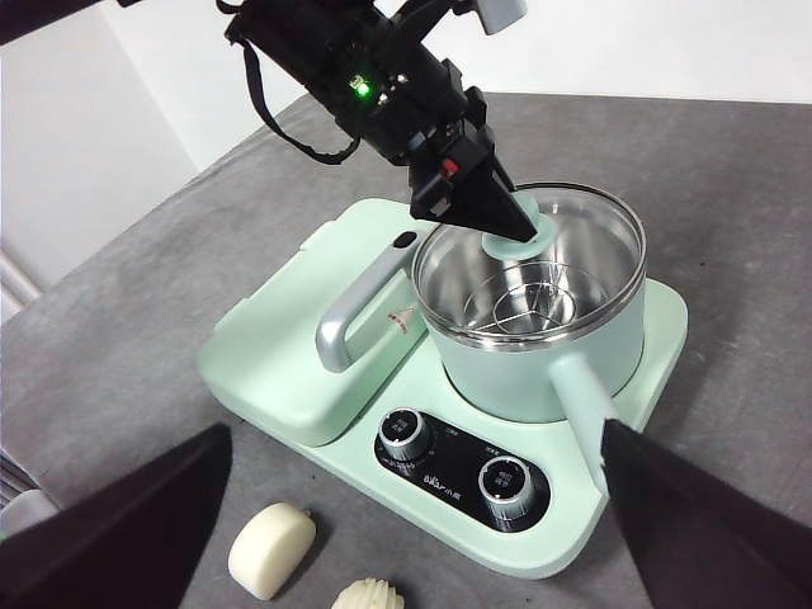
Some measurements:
range to the steamer located at column 508, row 368 from gripper tips (cm) = 24
